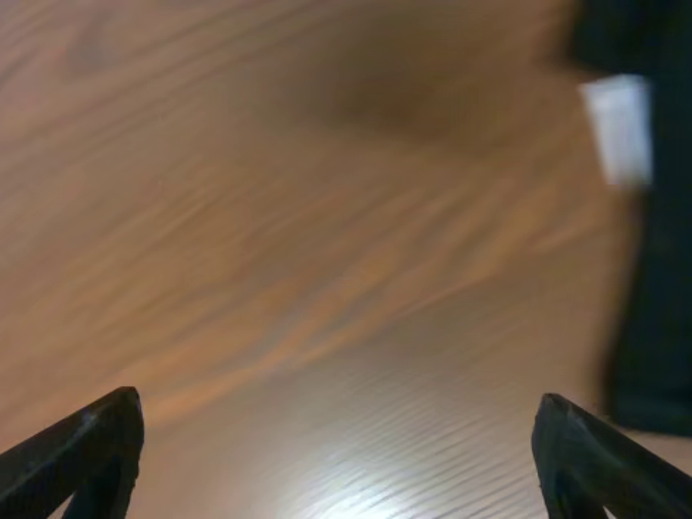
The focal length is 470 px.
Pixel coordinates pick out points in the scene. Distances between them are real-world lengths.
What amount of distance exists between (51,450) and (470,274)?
0.24m

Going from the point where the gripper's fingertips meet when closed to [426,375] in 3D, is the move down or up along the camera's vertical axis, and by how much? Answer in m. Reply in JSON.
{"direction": "down", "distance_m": 0.033}

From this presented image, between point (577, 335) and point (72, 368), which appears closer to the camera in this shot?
point (577, 335)

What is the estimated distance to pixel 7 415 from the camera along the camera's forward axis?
0.31 meters

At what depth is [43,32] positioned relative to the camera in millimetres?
332

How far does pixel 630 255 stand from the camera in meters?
0.26

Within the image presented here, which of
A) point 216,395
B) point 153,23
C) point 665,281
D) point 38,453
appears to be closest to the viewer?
point 38,453

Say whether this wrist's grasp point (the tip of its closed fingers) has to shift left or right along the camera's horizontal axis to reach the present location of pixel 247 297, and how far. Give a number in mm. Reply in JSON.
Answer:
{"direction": "left", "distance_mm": 61}

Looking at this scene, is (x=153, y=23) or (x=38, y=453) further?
(x=153, y=23)

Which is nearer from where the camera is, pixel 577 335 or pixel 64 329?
pixel 577 335

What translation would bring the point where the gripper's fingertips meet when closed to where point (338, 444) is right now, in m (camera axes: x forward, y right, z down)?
(0.183, -0.003, 0.076)

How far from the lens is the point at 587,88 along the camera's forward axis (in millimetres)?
271

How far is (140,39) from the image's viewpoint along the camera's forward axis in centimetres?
32.0

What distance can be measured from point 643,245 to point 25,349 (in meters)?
0.40

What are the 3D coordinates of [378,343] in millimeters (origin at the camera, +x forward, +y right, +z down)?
(279, 19, 50)

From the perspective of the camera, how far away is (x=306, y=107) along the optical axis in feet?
0.98

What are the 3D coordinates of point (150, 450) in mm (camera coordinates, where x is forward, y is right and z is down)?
(296, -125, 122)

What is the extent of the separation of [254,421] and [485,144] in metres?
0.22

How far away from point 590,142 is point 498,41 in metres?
0.08

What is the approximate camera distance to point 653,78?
0.27 meters

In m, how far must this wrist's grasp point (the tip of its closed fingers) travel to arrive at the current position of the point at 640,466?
0.05

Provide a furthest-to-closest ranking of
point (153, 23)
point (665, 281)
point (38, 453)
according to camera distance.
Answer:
point (153, 23)
point (665, 281)
point (38, 453)

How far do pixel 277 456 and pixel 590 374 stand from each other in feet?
0.61

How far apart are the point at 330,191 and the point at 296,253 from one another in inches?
1.74

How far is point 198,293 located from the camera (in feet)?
0.98

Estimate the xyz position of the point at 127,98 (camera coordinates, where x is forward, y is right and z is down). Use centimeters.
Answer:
(31.8, -15.1, -11.1)

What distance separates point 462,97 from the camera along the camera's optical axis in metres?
0.28
